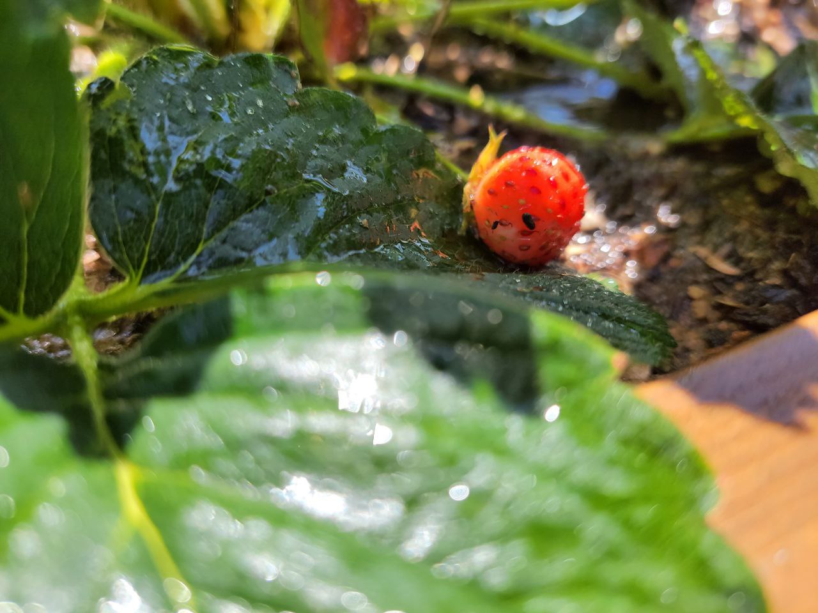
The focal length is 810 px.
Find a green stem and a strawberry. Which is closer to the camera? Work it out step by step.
Green stem: pixel (468, 101), depth ≈ 15.8 cm
Strawberry: pixel (523, 201), depth ≈ 11.4 cm
Comparison: 11.4 < 15.8
Answer: strawberry
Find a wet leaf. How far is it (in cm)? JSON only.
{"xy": [294, 190], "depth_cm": 10.0}
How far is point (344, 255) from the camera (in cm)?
10.1
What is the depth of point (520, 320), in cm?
7.8
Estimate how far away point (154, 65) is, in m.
0.098
